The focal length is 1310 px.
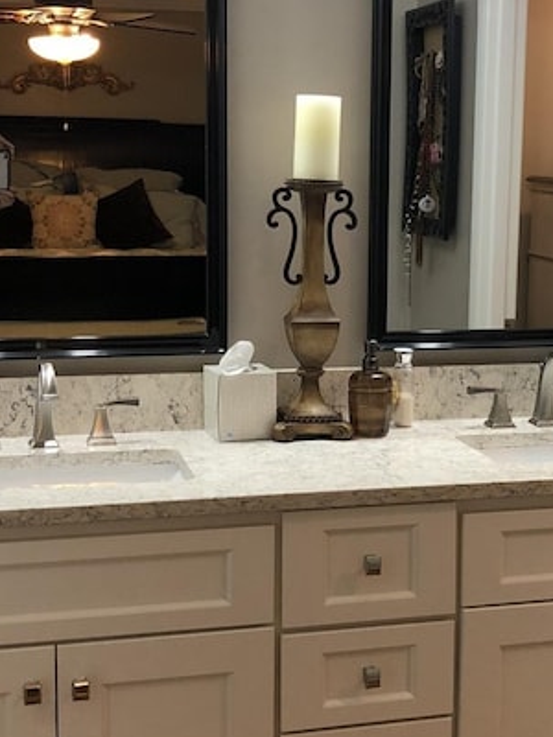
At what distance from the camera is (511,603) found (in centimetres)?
221

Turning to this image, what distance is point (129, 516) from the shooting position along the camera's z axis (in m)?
2.05

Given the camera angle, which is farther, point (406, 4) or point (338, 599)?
point (406, 4)

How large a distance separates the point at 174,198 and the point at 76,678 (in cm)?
93

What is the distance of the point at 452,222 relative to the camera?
261 cm

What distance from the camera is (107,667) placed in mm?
2079

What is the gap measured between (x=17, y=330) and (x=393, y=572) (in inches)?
34.0

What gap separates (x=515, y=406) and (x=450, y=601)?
64 cm

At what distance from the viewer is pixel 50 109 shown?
2.44 m

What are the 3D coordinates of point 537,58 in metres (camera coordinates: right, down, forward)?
(0.53, -0.63, 2.60)

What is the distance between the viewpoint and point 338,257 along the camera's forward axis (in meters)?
2.61

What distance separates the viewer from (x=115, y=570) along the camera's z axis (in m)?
2.06

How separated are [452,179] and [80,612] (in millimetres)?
1130

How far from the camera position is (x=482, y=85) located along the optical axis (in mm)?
2578

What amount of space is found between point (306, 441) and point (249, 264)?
38 centimetres

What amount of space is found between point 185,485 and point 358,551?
11.9 inches

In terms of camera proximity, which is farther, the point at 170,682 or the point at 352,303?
the point at 352,303

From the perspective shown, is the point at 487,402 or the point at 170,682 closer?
the point at 170,682

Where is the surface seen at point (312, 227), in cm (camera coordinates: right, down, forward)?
(7, -27, 248)

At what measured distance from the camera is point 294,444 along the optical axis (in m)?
2.43

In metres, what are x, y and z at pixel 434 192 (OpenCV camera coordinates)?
(0.32, -0.35, 2.59)
